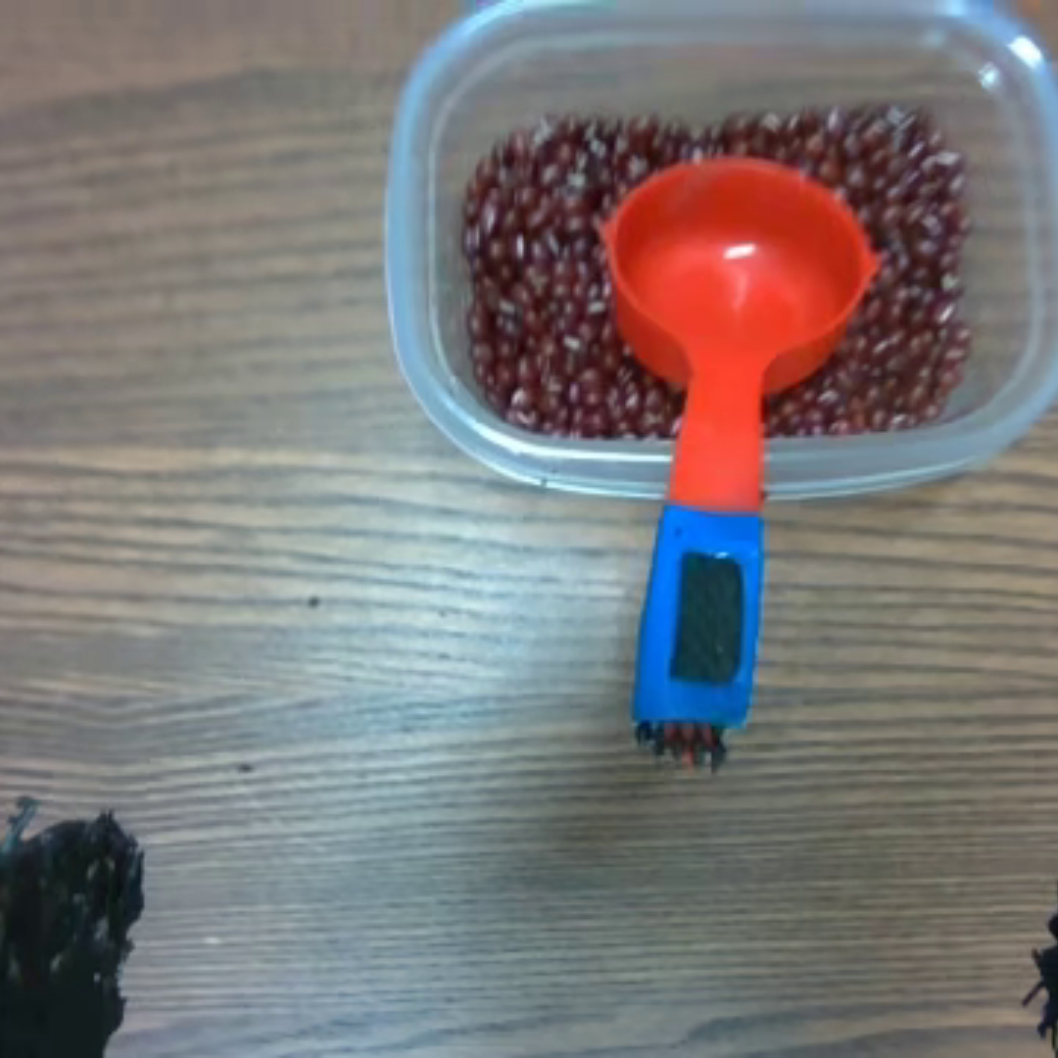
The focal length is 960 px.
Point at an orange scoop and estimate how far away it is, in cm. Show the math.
Pixel: (745, 265)
Edges: (613, 276), (808, 373)
Apparent size = sqrt((808 - 613)**2 + (373 - 276)**2) = 218 px
True size ~ 5.6 cm
Depth = focal length * true size / apparent size = 960 * 5.6 / 218 = 24.7 cm
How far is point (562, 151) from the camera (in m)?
0.254
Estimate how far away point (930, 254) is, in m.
0.256
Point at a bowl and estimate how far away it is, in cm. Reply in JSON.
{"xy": [692, 60], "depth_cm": 23.6}
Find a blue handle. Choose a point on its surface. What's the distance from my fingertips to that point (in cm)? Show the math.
Where the fingertips would meet: pixel (607, 875), depth ~ 9.5 cm
Blue handle: pixel (697, 636), depth ~ 18.5 cm
Forward = object depth - fingertip depth = 18.5 - 9.5 = 9.0 cm
Right of the fingertips ~ 1.7 cm
Down from the fingertips ~ -1.3 cm
Distance = sqrt(forward**2 + right**2 + down**2) = sqrt(9.0**2 + 1.7**2 + (-1.3)**2) = 9.3 cm
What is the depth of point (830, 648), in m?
0.280
